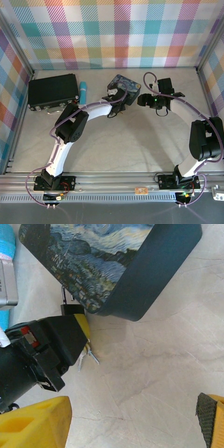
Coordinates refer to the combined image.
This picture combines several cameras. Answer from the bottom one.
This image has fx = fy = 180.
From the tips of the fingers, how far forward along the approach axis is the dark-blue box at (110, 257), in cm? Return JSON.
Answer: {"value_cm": 9.2}
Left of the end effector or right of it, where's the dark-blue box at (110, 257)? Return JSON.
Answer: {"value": "left"}
